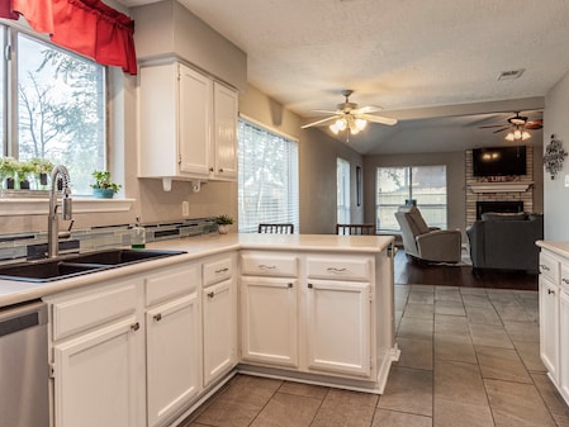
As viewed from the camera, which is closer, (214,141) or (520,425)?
(520,425)

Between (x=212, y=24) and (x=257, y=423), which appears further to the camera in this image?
(x=212, y=24)

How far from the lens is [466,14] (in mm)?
2831

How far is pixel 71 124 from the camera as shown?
8.00 ft

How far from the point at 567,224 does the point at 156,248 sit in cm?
419

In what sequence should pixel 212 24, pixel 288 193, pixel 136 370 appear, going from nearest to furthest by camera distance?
1. pixel 136 370
2. pixel 212 24
3. pixel 288 193

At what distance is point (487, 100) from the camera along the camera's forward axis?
5.36 m

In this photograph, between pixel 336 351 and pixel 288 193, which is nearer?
pixel 336 351

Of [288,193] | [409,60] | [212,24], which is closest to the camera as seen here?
[212,24]

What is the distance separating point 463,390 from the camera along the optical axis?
2436 mm

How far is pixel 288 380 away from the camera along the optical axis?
261cm

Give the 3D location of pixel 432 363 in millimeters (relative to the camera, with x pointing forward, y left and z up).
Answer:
(2843, -1048, -1052)

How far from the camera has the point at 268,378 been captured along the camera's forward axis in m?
2.66

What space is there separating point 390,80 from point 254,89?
1.55m

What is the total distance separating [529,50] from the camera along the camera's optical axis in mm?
3515

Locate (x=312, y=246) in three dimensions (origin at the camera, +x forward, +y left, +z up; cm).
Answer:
(245, -17, -20)

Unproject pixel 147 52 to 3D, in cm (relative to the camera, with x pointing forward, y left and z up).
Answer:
(266, 92, 108)

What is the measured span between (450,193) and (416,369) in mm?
8169

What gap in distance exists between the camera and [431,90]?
481cm

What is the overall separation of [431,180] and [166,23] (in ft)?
29.3

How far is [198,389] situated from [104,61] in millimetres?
2022

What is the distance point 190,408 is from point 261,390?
0.45 meters

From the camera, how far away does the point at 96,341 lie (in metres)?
1.59
